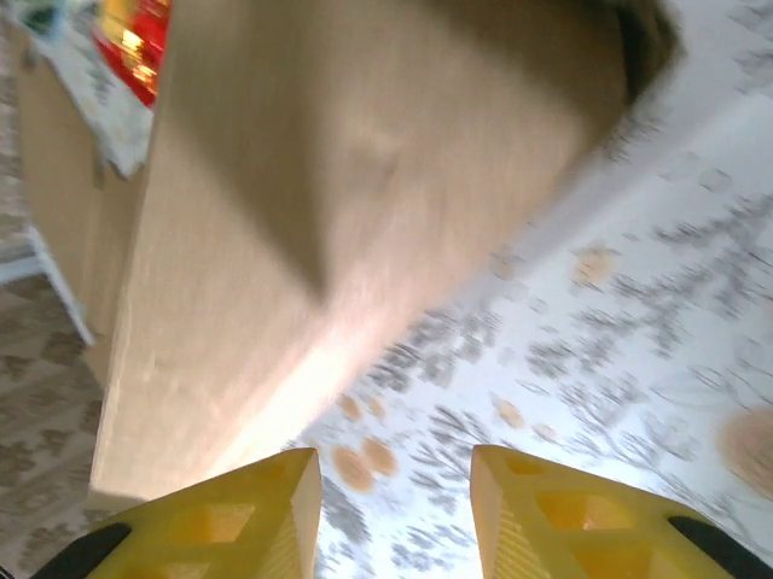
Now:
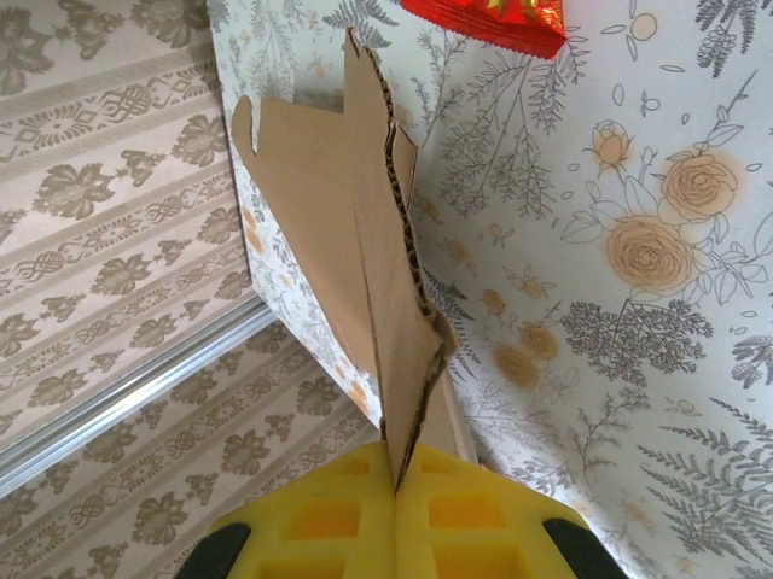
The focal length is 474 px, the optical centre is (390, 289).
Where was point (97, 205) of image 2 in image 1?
out of view
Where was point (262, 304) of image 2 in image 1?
[31, 254]
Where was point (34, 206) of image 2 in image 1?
out of view
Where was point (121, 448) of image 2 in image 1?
out of view
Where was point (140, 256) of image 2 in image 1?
out of view
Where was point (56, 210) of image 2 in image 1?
out of view
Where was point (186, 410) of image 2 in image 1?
out of view
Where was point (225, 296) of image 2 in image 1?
out of view
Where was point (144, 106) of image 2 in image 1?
out of view
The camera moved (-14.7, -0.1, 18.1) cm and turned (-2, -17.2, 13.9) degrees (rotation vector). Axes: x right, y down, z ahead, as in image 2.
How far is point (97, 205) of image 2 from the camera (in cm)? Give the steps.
In image 1: out of view, so can't triangulate
Depth by eye ~ 47.6 cm
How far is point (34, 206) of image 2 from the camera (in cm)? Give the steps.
In image 1: out of view, so can't triangulate
Depth by eye ~ 42.9 cm
